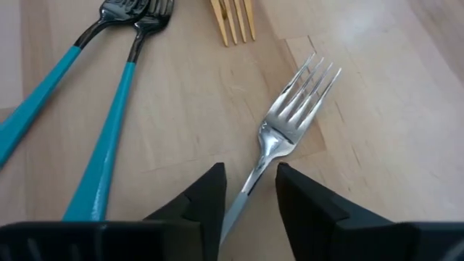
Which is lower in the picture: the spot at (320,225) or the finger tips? In the picture, the spot at (320,225) appears lower than the finger tips.
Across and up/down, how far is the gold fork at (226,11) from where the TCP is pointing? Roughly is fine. 1 centimetre to the left, 7 centimetres up.
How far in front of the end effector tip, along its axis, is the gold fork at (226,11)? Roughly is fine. 5 centimetres.
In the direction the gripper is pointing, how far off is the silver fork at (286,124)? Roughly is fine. 2 centimetres.
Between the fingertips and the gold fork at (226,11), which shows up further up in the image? The gold fork at (226,11) is further up in the image.
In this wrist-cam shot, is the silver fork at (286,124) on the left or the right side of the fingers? Right.
